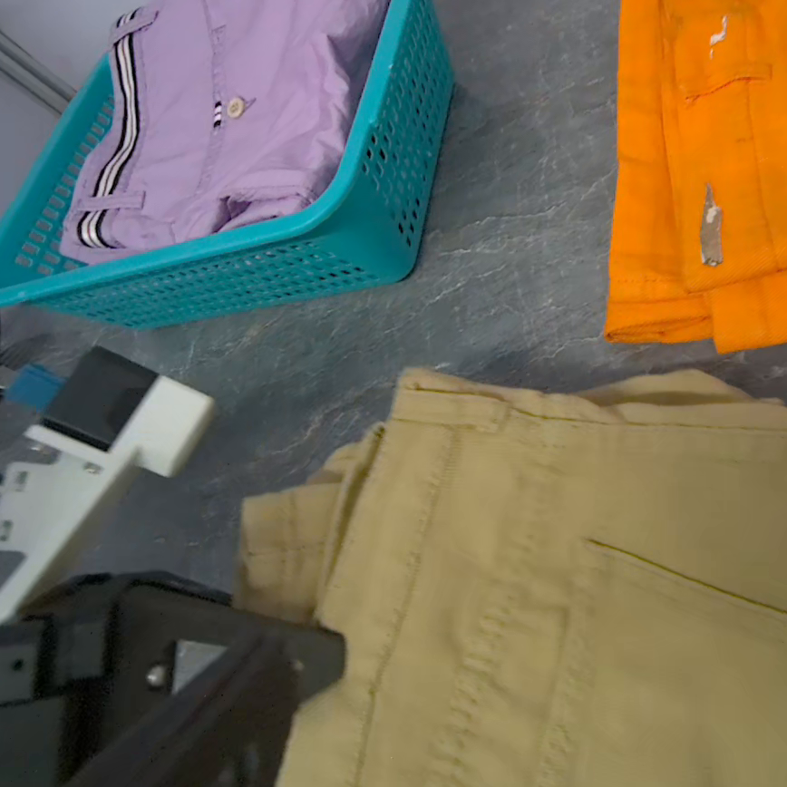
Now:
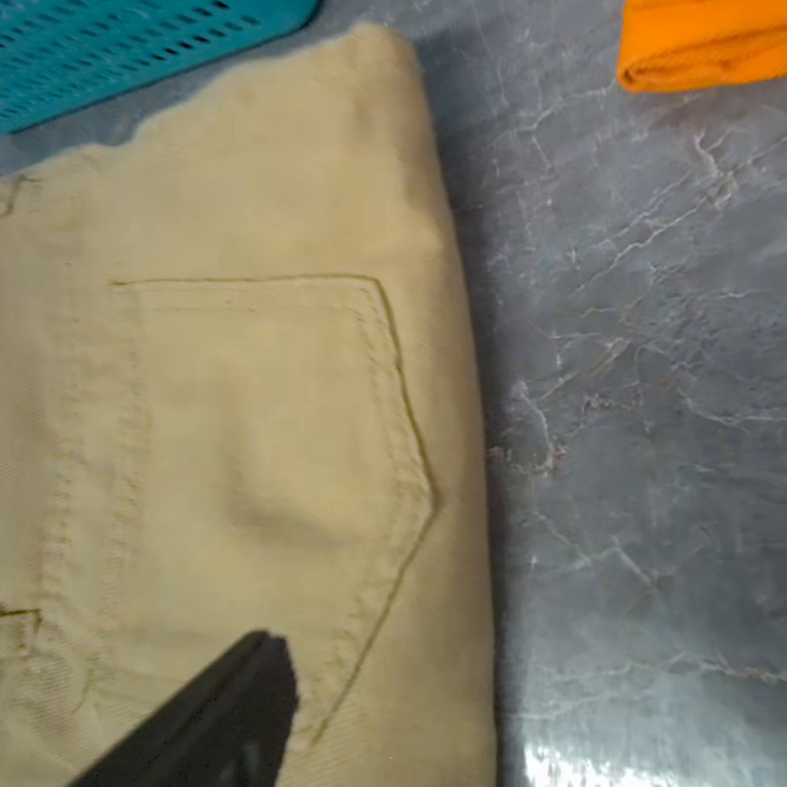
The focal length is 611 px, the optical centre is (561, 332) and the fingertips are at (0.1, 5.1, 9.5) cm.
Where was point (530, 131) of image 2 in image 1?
[550, 358]
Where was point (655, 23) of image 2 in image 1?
[624, 311]
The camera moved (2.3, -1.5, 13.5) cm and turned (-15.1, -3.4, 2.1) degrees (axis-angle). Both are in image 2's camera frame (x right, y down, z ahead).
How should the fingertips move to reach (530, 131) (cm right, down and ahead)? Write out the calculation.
Match in image 1: (550, 358)
Lens distortion: small, but non-square pixels can throw off triangulation
Depth ≈ 20.4 cm
Right of the camera ≈ -1.0 cm
Down from the camera ≈ -6.3 cm
From the fingertips = (right, down, depth) - fingertips = (-1.0, -6.3, 20.4) - (0.1, 5.1, 9.5) = (-1.1, -11.4, 10.9) cm
Would closing now pinch that exact spot? no
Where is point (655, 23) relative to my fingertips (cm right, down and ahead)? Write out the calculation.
Match in image 1: (624, 311)
Lens distortion: small, but non-square pixels can throw off triangulation
Depth ≈ 17.0 cm
Right of the camera ≈ 2.6 cm
Down from the camera ≈ -8.0 cm
From the fingertips = (right, down, depth) - fingertips = (2.6, -8.0, 17.0) - (0.1, 5.1, 9.5) = (2.5, -13.1, 7.5) cm
Would closing now pinch that exact spot? no
